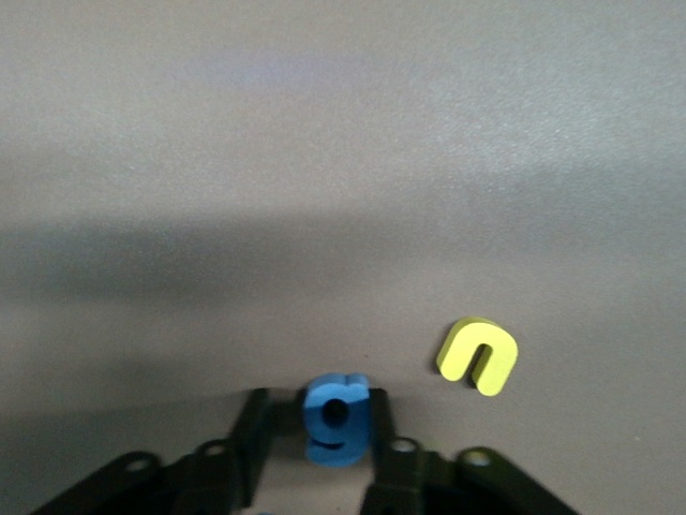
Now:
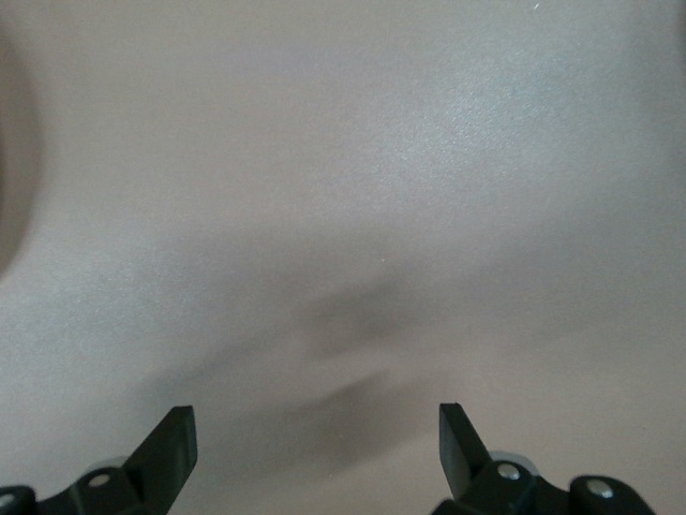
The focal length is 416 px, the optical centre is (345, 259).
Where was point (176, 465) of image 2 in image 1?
on the gripper
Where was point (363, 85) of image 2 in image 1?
out of view
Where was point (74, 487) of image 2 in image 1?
on the gripper
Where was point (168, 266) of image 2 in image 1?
out of view
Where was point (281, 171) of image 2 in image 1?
out of view
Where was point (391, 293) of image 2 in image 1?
out of view
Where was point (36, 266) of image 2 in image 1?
out of view
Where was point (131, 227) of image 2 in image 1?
out of view
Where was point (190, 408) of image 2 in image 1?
on the gripper
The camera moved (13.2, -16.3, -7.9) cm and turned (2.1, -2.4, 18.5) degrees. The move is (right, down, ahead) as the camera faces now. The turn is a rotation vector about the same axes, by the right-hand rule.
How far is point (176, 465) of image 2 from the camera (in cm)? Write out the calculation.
Match in image 1: it moves with the camera, so can't triangulate
Depth by eye ≈ 13.1 cm
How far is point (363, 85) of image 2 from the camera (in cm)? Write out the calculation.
Match in image 1: out of view, so can't triangulate
Depth by eye ≈ 19.4 cm
